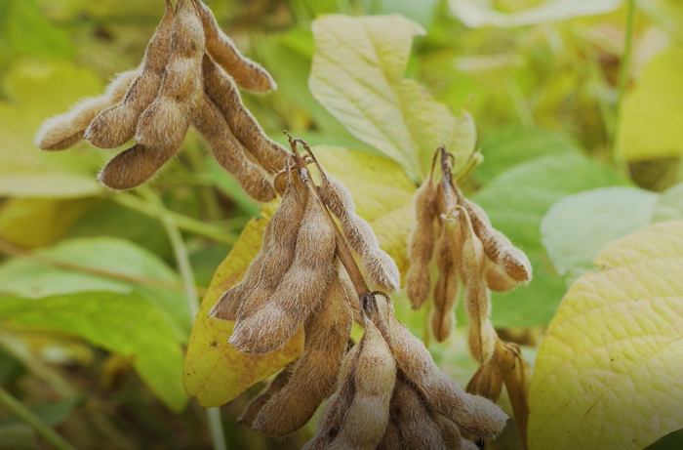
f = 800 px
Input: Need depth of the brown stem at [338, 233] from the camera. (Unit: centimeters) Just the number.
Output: 20.0
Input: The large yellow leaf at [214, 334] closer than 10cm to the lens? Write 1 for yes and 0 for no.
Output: 0
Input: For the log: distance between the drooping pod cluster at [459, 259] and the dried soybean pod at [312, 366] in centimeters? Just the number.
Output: 5.3
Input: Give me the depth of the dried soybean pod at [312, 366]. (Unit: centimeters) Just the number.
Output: 20.0
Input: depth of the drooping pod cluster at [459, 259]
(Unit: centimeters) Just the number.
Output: 22.4
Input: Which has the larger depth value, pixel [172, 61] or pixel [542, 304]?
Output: pixel [542, 304]
